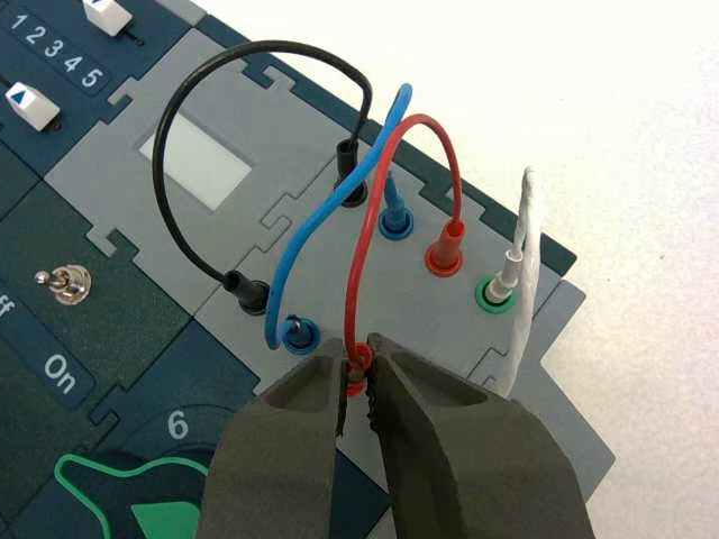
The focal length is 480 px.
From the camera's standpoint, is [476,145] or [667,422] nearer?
[667,422]

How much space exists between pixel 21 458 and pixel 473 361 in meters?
0.17

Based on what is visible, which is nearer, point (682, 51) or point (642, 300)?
point (642, 300)

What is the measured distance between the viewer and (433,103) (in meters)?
0.29

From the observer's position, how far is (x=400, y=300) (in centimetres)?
17.9

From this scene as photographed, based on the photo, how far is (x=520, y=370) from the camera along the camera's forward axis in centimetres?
17.0

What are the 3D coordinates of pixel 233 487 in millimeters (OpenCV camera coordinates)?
(-18, 32, 68)

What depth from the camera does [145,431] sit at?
0.557ft

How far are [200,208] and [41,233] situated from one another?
7.1cm

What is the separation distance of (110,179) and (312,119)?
9.1cm

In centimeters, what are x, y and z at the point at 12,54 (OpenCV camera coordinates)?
(-17.0, -10.6, 22.1)

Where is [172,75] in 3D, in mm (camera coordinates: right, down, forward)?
(-86, -89, 212)

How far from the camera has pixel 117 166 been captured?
20.1cm

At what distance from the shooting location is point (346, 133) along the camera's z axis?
19.9 cm

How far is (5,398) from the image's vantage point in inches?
6.93

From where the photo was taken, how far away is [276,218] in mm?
191

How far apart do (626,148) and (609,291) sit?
85 millimetres

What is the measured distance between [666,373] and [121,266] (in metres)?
0.26

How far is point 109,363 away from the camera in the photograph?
0.582ft

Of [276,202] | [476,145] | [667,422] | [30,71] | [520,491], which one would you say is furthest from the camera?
[476,145]

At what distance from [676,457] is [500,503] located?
219 millimetres

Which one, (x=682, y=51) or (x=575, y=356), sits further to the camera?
(x=682, y=51)

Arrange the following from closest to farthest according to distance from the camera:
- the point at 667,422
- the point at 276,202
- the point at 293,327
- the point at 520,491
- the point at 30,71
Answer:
the point at 520,491 < the point at 293,327 < the point at 276,202 < the point at 30,71 < the point at 667,422
